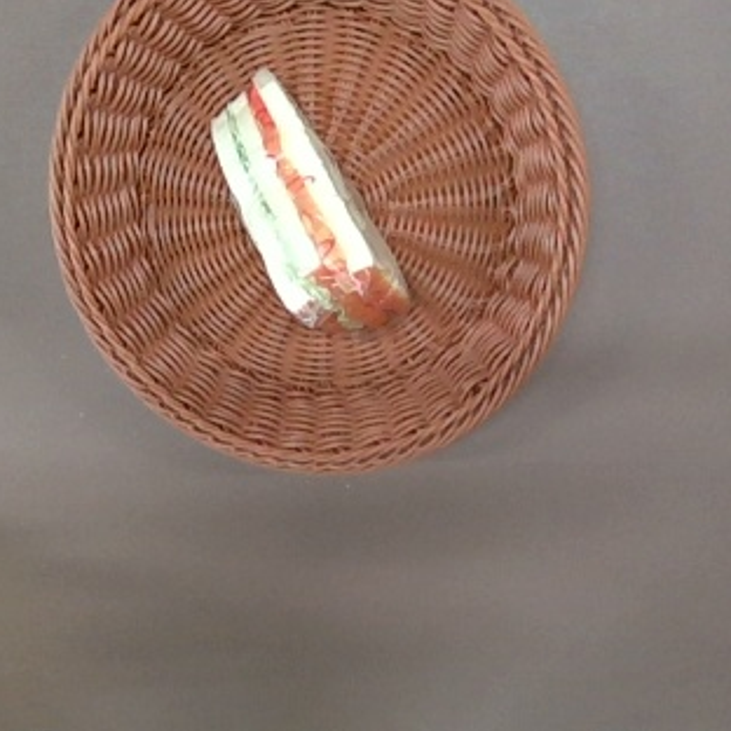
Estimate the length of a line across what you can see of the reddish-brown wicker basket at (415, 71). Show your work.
Actual size ≈ 29.0 cm
Edge pixels: (52, 192), (586, 192)
Size in the image = 586 − 52 = 534 px
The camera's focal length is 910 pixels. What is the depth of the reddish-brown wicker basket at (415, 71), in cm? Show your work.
Depth = focal length × actual size ÷ size in the image = 910 × 29.0 ÷ 534 = 49.4 cm
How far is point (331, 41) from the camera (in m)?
0.504
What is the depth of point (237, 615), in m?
0.632
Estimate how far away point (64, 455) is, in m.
0.599
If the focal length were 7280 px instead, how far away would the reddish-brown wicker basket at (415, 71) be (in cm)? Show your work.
Depth = focal length × actual size ÷ size in the image = 7280 × 29.0 ÷ 534 = 395.4 cm
